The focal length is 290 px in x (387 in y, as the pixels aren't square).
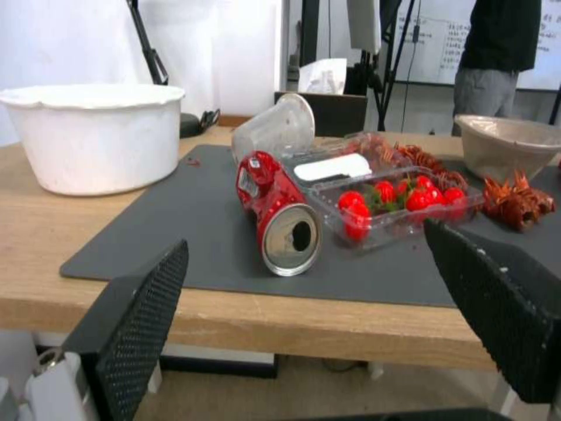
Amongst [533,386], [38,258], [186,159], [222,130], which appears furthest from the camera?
[222,130]

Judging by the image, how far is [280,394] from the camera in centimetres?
108.6

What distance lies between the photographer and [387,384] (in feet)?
3.718

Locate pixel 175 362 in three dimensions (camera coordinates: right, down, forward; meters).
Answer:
(-0.428, 0.454, 1.158)

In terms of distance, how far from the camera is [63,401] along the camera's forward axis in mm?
60

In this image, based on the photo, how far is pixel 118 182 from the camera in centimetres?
37.1

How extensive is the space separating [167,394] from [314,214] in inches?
42.32

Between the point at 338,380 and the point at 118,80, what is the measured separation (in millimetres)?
1098

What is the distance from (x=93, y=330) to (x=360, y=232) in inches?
9.39

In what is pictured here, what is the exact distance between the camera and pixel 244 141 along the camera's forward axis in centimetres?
44.3

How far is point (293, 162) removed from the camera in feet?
1.377

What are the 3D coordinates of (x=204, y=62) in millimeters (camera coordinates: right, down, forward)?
(-212, -315, 787)

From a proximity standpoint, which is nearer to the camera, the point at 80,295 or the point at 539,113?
the point at 80,295

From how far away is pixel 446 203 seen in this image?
34.6cm

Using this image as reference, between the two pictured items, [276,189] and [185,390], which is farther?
[185,390]

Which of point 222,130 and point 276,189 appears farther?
point 222,130

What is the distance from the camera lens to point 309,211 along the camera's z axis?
23.8cm

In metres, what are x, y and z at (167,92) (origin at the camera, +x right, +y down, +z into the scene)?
(-0.198, -0.160, 0.497)

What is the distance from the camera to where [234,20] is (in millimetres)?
726

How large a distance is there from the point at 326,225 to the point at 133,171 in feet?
0.849

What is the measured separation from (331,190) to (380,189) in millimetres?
64

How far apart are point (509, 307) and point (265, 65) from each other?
0.751 m

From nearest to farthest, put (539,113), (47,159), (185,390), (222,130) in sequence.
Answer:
1. (47,159)
2. (222,130)
3. (185,390)
4. (539,113)
